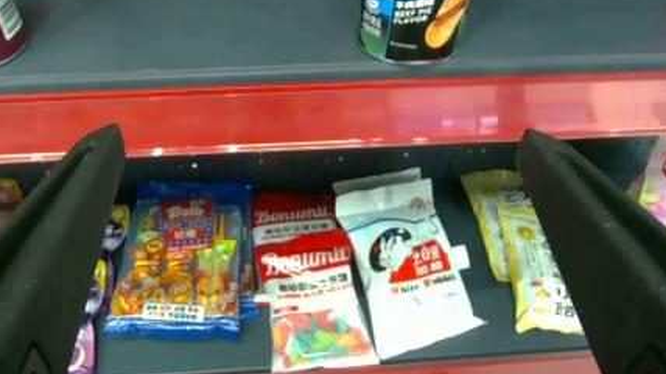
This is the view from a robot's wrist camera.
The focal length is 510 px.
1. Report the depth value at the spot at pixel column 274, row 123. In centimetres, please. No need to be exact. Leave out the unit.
30
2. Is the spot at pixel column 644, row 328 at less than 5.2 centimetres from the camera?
no
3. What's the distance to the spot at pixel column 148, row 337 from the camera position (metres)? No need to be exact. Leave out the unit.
0.60
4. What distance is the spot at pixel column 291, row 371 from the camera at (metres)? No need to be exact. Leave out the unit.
0.59
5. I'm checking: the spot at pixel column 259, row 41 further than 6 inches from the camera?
yes
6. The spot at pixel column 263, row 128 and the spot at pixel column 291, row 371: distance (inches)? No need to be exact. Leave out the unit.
15
